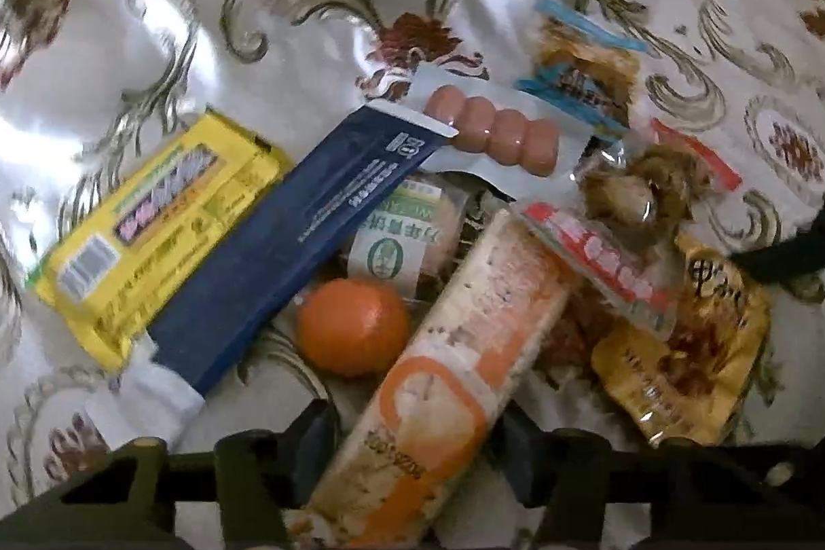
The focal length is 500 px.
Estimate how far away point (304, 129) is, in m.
0.209
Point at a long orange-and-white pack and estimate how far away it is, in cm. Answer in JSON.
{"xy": [464, 335], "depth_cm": 14.4}
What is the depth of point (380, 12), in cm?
20.7
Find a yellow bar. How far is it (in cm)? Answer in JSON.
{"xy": [158, 241], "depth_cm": 16.8}
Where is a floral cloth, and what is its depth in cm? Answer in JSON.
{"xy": [35, 44], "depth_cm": 16.6}
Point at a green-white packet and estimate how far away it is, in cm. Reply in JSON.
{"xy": [401, 241], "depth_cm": 17.9}
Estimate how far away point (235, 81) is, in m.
0.204
